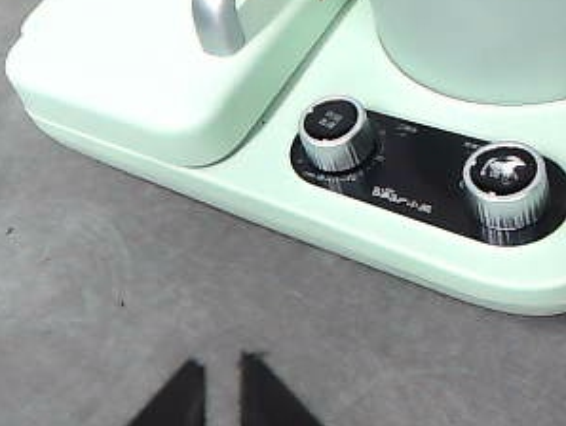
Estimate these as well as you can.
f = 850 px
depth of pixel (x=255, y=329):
44.0 centimeters
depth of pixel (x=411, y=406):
39.4 centimeters
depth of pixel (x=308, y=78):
45.5 centimeters
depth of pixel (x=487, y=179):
36.5 centimeters
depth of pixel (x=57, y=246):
51.1 centimeters
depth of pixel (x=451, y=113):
41.5 centimeters
